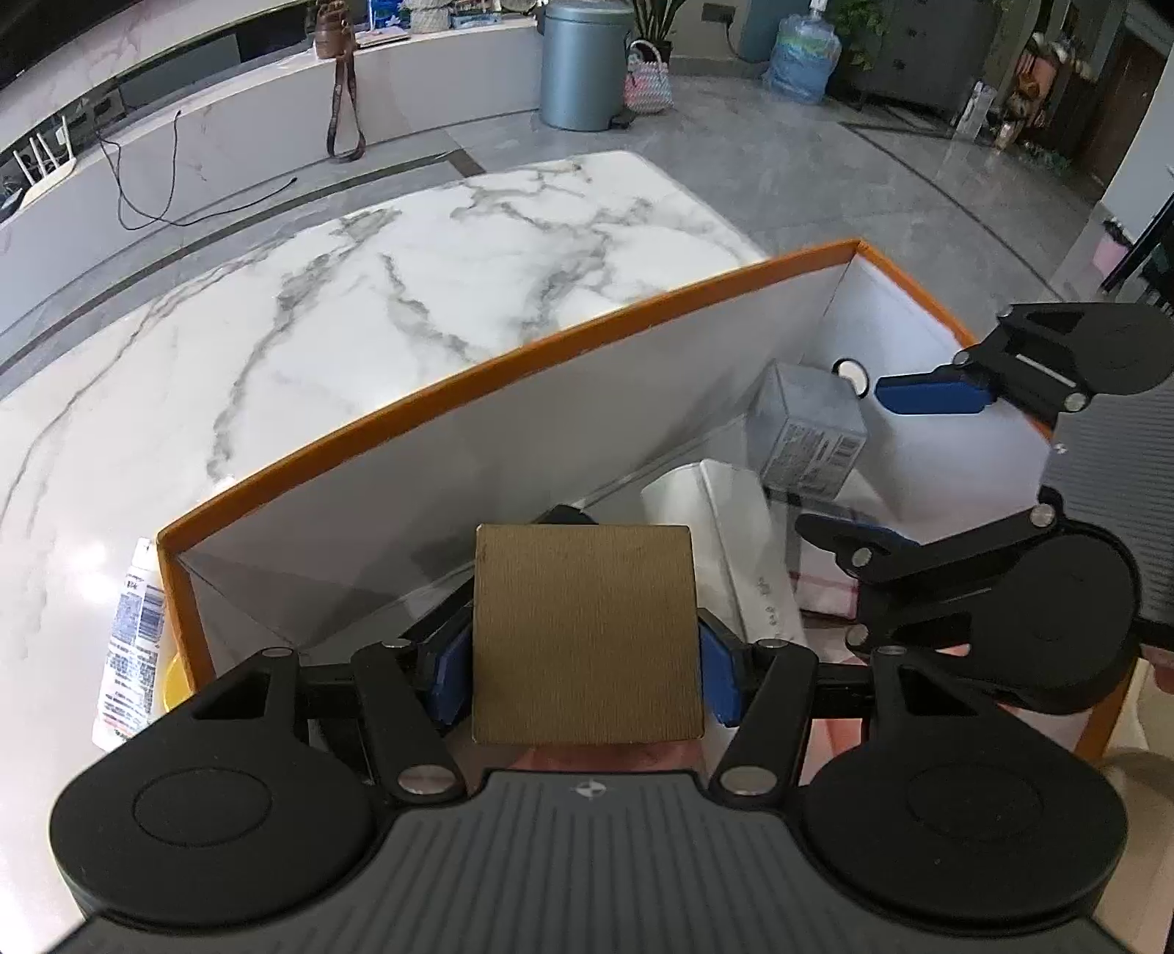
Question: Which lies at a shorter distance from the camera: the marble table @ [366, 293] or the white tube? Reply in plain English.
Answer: Looks like the white tube.

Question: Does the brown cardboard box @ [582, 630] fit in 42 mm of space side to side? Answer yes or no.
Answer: No

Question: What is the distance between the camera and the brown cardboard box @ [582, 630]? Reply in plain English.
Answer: 128 mm, roughly.

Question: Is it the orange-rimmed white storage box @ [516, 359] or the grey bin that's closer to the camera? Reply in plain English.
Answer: Closer: the orange-rimmed white storage box

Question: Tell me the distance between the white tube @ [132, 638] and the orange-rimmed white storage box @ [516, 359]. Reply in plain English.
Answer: 211 mm

